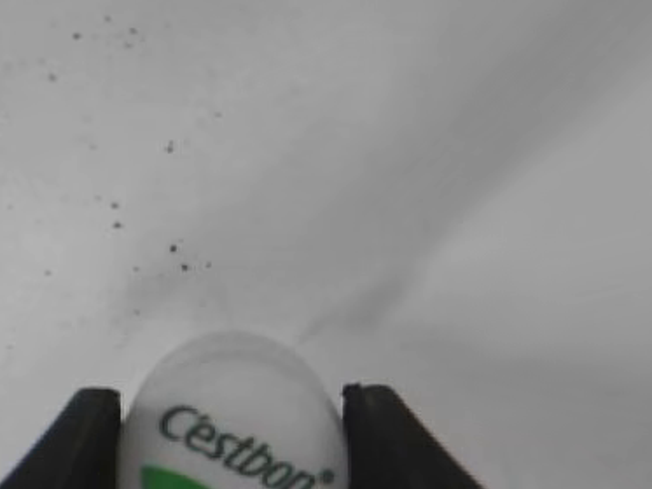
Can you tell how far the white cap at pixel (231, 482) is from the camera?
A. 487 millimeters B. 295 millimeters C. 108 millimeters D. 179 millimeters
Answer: C
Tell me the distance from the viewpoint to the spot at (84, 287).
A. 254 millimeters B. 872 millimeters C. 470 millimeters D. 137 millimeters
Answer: D
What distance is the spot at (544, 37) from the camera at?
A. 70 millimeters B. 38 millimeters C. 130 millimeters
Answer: C
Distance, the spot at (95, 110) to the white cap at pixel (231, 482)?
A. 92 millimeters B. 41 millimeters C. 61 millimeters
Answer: C
